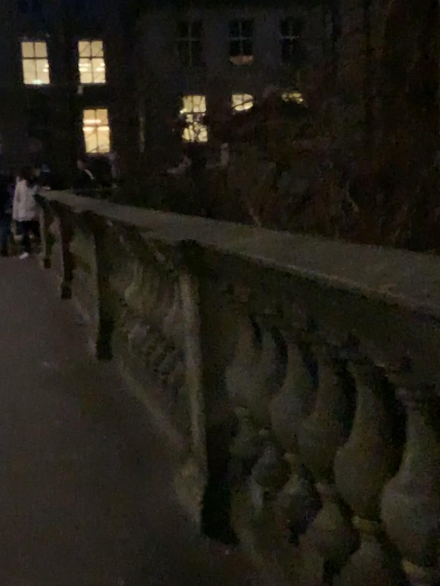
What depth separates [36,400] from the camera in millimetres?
4920

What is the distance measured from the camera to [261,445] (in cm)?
285

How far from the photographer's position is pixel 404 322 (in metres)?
1.71

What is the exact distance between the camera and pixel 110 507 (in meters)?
3.35

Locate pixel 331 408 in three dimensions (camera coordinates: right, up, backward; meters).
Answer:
(0.29, -0.31, -2.35)

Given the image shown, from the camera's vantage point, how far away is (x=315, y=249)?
2.09 metres

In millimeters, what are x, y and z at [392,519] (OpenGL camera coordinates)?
(386, -506, -1983)

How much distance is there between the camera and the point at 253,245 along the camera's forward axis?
7.78ft

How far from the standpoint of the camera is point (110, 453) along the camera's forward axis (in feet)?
13.0

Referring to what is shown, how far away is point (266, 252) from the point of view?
2.22 meters

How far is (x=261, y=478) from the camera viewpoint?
284cm
